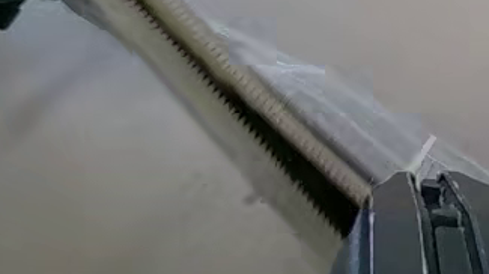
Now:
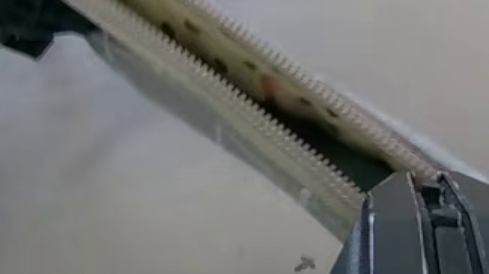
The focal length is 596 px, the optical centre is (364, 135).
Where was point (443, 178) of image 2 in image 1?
on the gripper
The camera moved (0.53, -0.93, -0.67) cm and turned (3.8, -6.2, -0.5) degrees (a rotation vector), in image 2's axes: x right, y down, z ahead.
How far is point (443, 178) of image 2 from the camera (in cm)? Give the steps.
Same point in image 1: it moves with the camera, so can't triangulate
Estimated depth ≈ 9.1 cm
